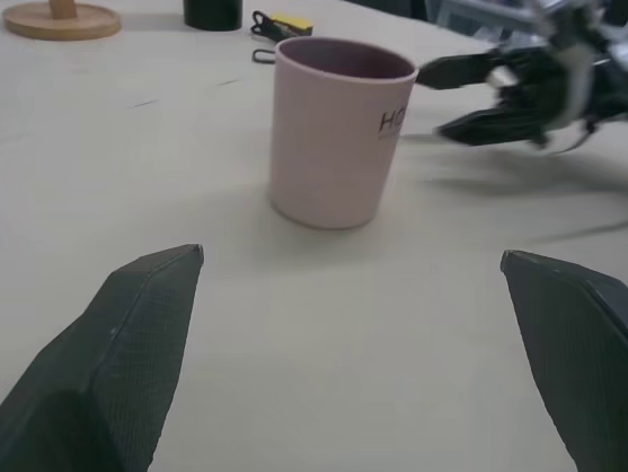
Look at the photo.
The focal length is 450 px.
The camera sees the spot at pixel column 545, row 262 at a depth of 85 millimeters.
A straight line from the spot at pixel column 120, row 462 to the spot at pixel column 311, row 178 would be 191 millimeters long.
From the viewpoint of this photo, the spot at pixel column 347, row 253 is 248 millimeters away.
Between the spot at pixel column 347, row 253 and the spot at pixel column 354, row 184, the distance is 38 millimeters.
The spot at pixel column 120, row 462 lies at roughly 63 millimeters from the camera.
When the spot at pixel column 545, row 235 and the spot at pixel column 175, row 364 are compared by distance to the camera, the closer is the spot at pixel column 175, row 364.
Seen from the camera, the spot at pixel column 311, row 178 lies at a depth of 242 millimeters.
